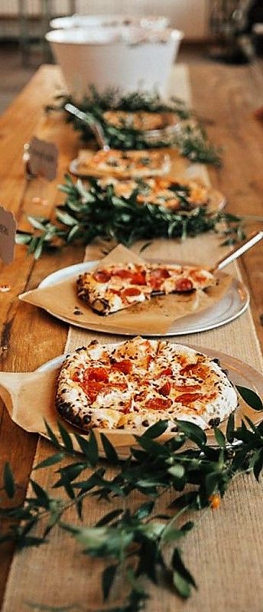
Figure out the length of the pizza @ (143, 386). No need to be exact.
25 cm.
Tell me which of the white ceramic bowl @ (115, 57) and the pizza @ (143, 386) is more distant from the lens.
The white ceramic bowl.
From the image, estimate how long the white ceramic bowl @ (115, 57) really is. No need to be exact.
33 cm.
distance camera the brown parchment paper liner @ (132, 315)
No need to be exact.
222 cm.
